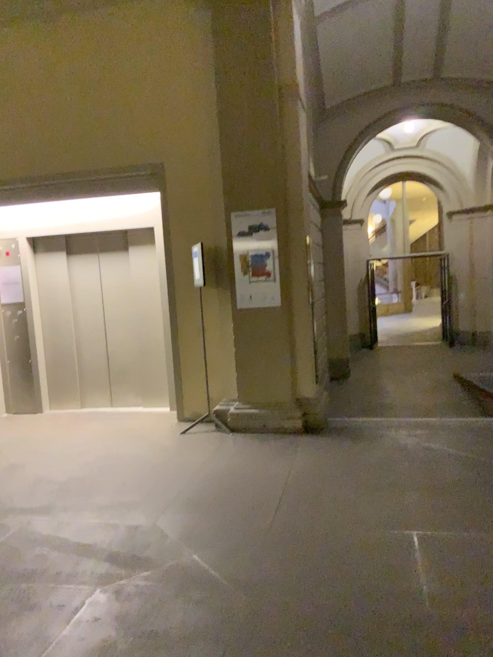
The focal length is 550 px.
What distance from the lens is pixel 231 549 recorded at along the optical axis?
287cm

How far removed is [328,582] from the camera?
2.51 metres

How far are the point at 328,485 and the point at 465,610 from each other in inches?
56.9

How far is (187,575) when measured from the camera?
2.65 metres

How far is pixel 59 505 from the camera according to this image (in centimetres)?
358

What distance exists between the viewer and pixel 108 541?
10.0 feet

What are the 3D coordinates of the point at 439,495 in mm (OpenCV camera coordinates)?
(1198, 1077, 3371)

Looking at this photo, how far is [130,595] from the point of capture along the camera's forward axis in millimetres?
2512

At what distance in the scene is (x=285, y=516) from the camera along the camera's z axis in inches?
127

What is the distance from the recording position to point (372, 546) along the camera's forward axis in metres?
2.80

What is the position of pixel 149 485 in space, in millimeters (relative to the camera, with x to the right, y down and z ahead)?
(-682, 1158, 3852)

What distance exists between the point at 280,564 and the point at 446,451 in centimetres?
198

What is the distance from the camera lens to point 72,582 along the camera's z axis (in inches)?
105

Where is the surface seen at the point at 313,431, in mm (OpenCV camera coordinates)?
(610, 988, 4898)
